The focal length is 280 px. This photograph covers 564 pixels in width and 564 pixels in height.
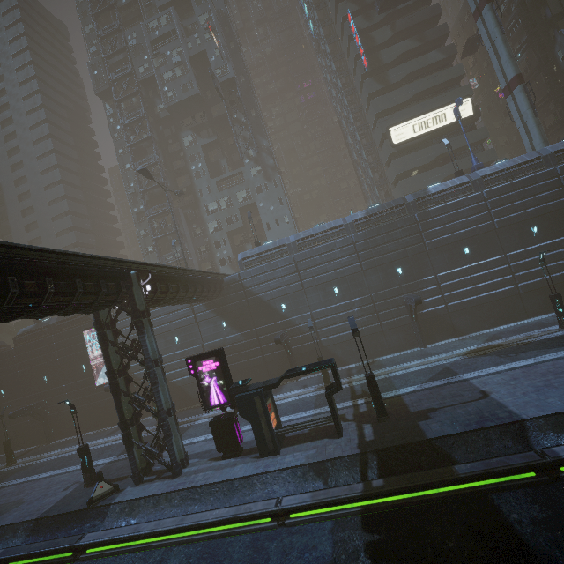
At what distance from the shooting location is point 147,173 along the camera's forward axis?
31.3 metres

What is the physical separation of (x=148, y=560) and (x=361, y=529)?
9.00 metres

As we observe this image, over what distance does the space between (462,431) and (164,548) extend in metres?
13.8

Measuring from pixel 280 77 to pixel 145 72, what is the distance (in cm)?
3694

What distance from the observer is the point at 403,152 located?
128ft

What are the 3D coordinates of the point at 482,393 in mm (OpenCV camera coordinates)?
(10425, 5797, 14664)

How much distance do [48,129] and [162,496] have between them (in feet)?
213

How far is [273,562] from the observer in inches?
388

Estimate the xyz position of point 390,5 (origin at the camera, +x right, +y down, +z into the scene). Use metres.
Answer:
(14.23, -36.13, 36.88)

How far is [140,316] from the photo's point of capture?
54.5 feet

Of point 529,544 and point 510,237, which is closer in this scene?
point 529,544

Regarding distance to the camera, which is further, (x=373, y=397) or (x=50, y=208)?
(x=50, y=208)

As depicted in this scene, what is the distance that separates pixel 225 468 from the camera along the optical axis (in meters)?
15.0

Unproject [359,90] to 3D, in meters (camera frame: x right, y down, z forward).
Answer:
(11.65, -28.63, 42.12)

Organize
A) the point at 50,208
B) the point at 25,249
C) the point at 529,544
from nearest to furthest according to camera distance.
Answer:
the point at 529,544 < the point at 25,249 < the point at 50,208

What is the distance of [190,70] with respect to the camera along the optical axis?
43344 mm

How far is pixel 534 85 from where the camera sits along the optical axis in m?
39.6

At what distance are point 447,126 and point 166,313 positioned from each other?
41.6 meters

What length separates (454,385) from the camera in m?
16.5

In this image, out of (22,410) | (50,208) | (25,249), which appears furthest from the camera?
(50,208)

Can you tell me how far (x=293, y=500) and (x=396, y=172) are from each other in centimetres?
3836

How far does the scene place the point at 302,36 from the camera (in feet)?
226

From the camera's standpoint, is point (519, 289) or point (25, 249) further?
point (519, 289)
